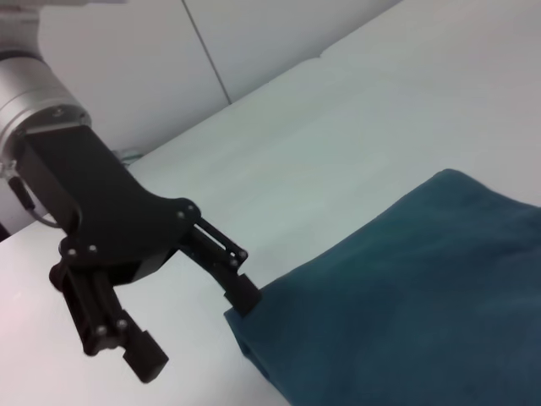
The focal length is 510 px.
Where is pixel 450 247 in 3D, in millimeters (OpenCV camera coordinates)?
(138, 34, 407)

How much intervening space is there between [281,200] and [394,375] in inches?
9.94

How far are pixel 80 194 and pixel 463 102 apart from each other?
43.9cm

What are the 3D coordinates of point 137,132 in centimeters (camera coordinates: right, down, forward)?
(-21.1, -11.1, 78.4)

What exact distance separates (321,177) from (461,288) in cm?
22.2

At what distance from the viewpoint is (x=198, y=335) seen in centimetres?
44.0

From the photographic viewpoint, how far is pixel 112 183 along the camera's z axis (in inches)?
11.07

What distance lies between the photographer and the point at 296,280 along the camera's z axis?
442mm

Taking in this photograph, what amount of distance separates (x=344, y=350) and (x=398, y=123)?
30.3 centimetres

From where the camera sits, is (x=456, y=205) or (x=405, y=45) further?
(x=405, y=45)

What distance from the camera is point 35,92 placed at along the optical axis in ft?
0.91

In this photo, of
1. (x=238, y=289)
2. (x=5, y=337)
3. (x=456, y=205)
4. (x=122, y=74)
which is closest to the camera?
(x=238, y=289)

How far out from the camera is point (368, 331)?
1.227ft

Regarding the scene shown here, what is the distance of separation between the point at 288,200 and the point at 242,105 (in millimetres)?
305

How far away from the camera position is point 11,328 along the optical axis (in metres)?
0.56

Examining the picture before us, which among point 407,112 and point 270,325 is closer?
point 270,325

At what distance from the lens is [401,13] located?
841mm

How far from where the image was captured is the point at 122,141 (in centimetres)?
78.2

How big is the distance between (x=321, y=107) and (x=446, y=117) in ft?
0.60

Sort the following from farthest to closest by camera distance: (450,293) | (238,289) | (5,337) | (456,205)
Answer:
(5,337) → (456,205) → (450,293) → (238,289)

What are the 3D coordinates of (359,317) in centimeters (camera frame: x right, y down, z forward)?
(6.3, 8.5, 38.6)

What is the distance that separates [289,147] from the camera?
25.04 inches
